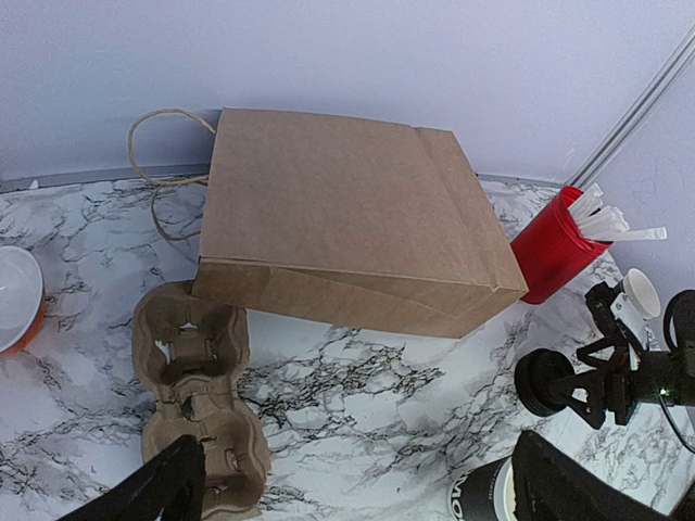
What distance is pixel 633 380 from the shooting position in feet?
0.953

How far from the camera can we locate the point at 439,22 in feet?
1.273

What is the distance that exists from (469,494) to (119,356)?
35.3 cm

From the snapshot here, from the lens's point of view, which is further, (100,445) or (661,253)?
(661,253)

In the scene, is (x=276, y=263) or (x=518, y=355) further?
(x=518, y=355)

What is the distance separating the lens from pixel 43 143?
34.6cm

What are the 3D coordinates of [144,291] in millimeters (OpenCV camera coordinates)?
(-221, 25, 345)

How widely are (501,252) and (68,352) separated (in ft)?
1.481

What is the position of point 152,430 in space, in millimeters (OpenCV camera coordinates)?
(-158, 128, 239)

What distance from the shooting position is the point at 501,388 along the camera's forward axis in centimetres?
41.1

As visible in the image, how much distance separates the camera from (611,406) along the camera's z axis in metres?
0.295

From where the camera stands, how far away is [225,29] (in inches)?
12.97

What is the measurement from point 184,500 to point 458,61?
1.797 feet

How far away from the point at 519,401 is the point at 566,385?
7.8cm

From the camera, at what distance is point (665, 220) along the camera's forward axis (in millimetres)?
604

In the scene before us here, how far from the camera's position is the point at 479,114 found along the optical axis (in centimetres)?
54.9

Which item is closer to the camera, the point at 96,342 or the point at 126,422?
the point at 126,422
